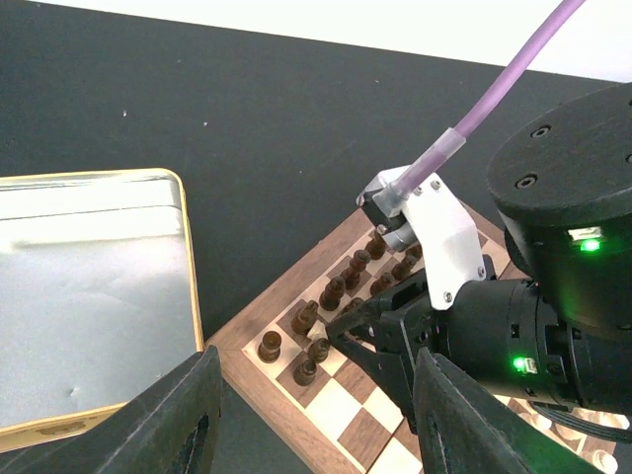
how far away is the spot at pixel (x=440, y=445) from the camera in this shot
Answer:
7.8 cm or so.
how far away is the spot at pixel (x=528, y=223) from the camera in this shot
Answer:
10.8 cm or so.
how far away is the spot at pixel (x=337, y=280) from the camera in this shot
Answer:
28.8 cm or so.
